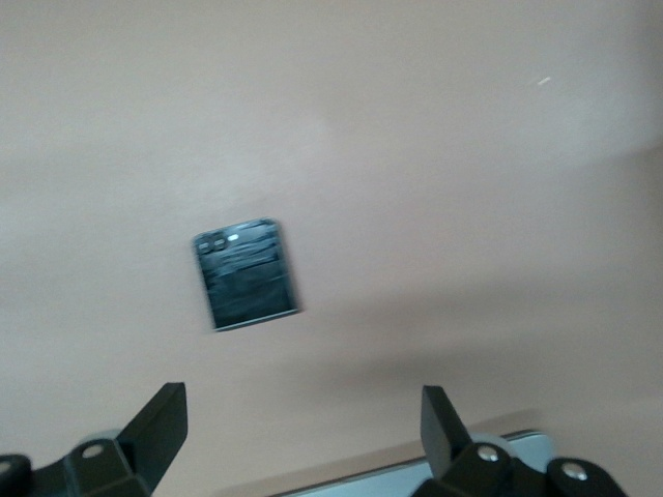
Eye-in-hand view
What's the distance to point [47, 123] from the camera position?
[A] 50.0cm
[B] 34.8cm

B

How far away from the viewer does point [288, 330] sit?
[A] 21.1cm
[B] 35.0cm

B

For this image, determine the depth of point [607, 378].
[A] 19.3cm
[B] 34.9cm

B

Tell me the distance from the viewpoint to point [424, 272].
[A] 34.8cm
[B] 63.3cm

A

Not the pixel distance, the real one: how far is point [607, 378] from point [47, 123]?
[A] 95.8cm
[B] 54.1cm
[C] 30.6cm

B

How far is point [44, 234] from me, looking through this camera?
[A] 8.9cm
[B] 35.0cm
[C] 69.7cm
[D] 17.6cm

B

i need the depth for point [416, 125]
[A] 22.8cm
[B] 15.0cm
[C] 34.6cm
[D] 9.9cm

C

Point [373, 218] is how far from the camera?
[A] 17.9cm
[B] 34.8cm
[C] 67.7cm

B

